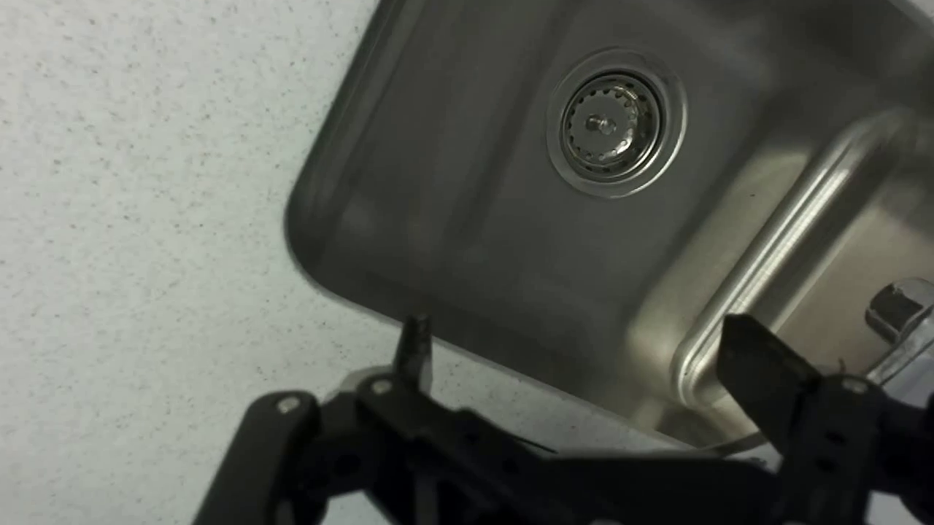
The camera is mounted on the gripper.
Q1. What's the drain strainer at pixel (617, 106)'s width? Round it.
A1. Around 12 centimetres

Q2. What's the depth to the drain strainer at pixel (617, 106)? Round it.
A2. Around 43 centimetres

